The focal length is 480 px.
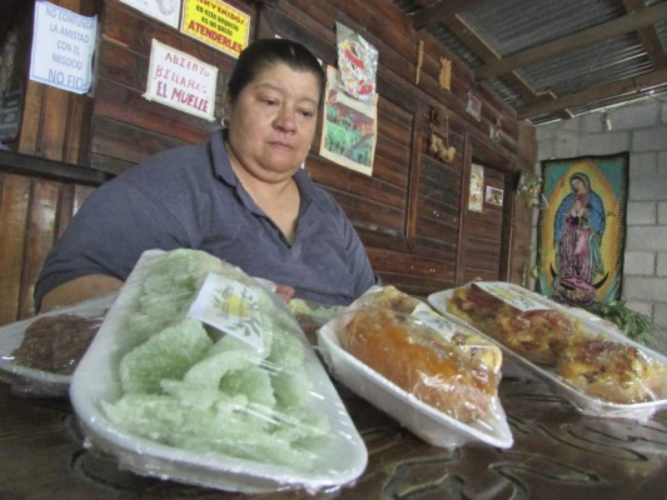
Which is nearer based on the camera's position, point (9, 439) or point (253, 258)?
point (9, 439)

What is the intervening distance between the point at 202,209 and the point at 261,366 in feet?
3.02

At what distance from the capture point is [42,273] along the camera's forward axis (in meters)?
1.13

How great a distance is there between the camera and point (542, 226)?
243 inches

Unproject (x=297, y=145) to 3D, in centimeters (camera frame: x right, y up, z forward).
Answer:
(-12, 34, 156)

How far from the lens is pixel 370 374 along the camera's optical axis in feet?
2.05

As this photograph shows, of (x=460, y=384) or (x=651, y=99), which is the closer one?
(x=460, y=384)

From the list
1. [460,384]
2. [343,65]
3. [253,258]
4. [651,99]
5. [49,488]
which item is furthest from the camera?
[651,99]

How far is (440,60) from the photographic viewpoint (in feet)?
13.6

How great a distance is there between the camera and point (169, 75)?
7.20 feet

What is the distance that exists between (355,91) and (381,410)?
284cm

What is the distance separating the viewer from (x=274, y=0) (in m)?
2.59

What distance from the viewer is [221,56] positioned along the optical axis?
7.89ft

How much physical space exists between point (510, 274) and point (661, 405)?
5.02m

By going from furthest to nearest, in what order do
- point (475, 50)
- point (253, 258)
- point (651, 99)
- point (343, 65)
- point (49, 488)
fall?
point (651, 99)
point (475, 50)
point (343, 65)
point (253, 258)
point (49, 488)

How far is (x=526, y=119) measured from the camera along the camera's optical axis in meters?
5.70

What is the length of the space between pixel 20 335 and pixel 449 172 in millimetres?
4106

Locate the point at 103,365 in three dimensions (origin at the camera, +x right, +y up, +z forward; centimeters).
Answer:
(-23, -11, 47)

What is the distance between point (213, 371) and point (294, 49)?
125cm

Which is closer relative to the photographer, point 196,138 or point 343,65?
point 196,138

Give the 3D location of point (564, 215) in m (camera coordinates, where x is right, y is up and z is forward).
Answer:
(2.90, 0.43, 6.04)

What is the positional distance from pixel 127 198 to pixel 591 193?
19.5 feet

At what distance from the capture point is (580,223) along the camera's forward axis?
5.93m
